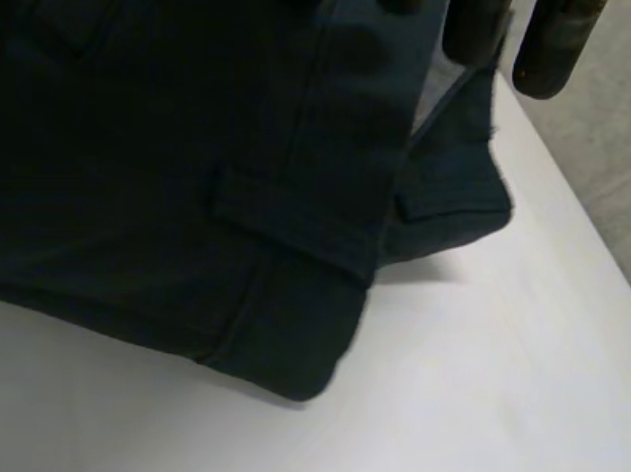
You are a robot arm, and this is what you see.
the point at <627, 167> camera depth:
0.59 meters.
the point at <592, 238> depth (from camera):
0.57 meters.
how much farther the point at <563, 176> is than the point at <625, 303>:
0.09 meters.
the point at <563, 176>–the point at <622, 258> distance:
0.10 meters.
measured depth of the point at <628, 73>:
0.60 meters.
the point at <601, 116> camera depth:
0.61 meters.
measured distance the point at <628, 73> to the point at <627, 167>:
0.09 meters.
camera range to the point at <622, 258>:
0.58 meters.
